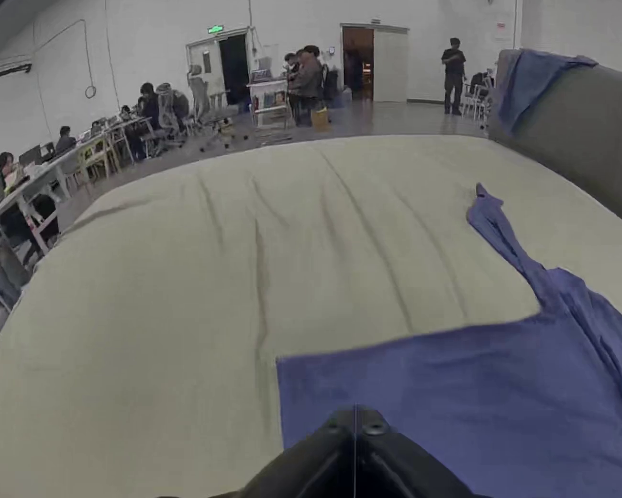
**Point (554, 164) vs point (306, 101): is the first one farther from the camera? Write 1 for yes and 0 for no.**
0

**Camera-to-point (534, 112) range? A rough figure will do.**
80 centimetres

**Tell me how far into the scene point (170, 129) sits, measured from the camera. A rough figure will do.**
382 centimetres

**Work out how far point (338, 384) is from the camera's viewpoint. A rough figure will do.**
27 centimetres

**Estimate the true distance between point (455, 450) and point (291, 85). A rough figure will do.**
418 centimetres

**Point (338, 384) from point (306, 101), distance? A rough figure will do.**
413 centimetres

